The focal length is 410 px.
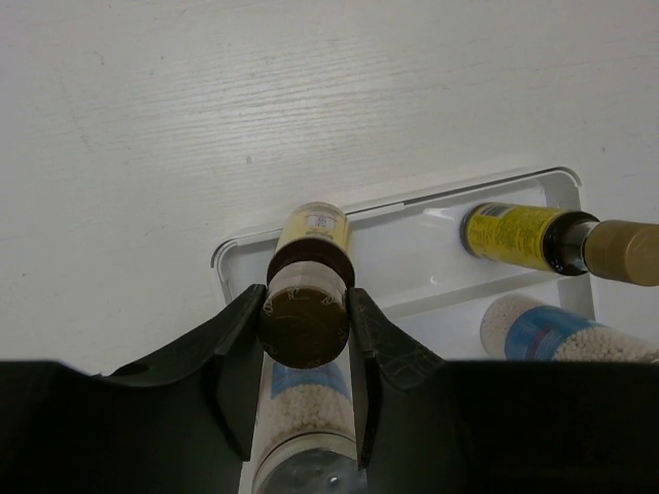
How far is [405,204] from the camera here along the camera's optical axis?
280 mm

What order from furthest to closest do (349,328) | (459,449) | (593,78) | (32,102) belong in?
(593,78), (32,102), (349,328), (459,449)

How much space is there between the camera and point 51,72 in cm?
29.1

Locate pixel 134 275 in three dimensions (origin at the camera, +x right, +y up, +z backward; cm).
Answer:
(-14.5, -1.9, -31.2)

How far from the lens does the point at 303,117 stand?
1.011 ft

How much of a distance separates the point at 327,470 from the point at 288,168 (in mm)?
212

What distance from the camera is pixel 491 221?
27.7 cm

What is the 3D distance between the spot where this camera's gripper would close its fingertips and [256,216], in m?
0.176

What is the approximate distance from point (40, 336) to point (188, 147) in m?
0.187

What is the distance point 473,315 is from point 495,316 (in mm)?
18

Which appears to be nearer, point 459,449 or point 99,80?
point 459,449

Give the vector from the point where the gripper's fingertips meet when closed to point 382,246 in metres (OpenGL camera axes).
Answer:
(0.053, 0.020, -0.167)

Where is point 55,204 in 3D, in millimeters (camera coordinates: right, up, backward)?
(-201, 35, -301)

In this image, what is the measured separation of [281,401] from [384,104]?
227mm

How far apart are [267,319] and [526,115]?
0.969 feet

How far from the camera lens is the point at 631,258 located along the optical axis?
0.174m

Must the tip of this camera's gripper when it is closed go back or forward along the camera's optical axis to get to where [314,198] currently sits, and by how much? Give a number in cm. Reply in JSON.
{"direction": "forward", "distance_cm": 16.6}

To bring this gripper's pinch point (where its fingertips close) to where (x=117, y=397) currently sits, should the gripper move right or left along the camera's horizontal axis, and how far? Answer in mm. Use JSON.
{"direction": "left", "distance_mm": 18}

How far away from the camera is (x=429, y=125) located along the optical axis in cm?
31.6

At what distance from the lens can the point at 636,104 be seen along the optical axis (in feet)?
1.074

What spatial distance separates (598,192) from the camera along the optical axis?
0.333m

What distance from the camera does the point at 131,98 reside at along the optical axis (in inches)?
11.69

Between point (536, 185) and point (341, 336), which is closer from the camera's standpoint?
point (341, 336)

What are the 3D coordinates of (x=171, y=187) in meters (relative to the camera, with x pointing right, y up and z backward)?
(-0.114, 0.048, -0.306)

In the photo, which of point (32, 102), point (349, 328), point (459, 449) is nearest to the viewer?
point (459, 449)

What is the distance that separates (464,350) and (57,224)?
0.336m
